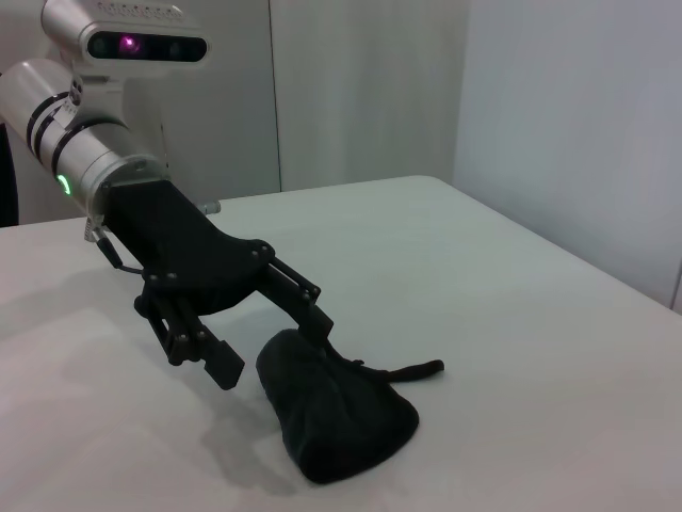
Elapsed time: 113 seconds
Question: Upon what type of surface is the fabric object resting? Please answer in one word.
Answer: Table

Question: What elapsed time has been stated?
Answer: 113 seconds

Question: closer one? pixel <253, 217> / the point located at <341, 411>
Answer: The point located at <341, 411> is nearer the lens.

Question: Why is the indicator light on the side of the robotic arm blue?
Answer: It is green, not blue.

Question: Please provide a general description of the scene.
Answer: A robotic arm with a silver body and a black two-fingered gripper reaches down from the left over a pale table. Near its fingers lies a dark, soft-looking fabric object with a thin cord or strap. Plain light-coloured walls or panels stand behind and to the right of the table.

